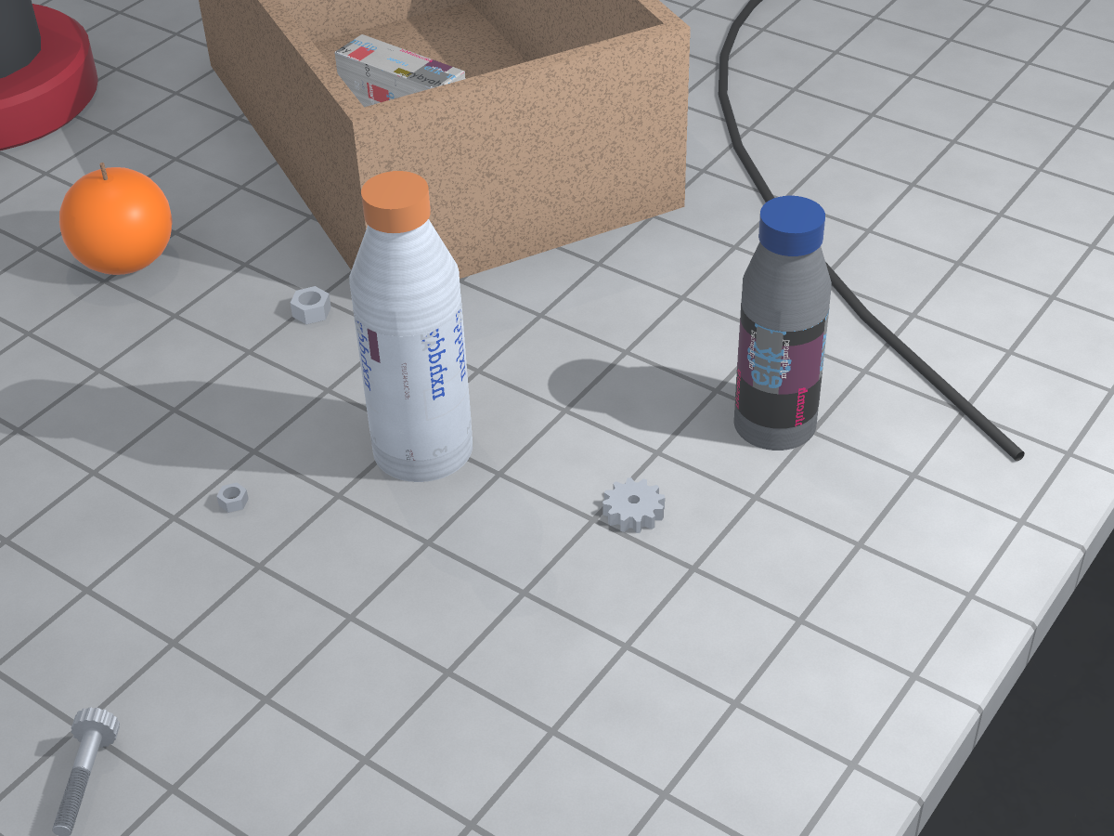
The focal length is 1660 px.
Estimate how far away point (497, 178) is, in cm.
91.8
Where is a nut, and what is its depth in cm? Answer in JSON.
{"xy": [310, 305], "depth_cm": 91.9}
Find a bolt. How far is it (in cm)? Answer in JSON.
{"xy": [91, 738], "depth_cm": 69.9}
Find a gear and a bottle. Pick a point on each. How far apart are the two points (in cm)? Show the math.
Gear: at (633, 505), depth ~ 80.0 cm
Bottle: at (783, 327), depth ~ 78.4 cm
Gap in the image plane ~ 11.0 cm
Depth gap = 80.0 - 78.4 = 1.6 cm
Distance = sqrt(gap in the image plane**2 + depth gap**2) = sqrt(11.0**2 + 1.6**2) = 11.1 cm
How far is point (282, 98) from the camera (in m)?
0.97
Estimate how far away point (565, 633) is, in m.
0.75
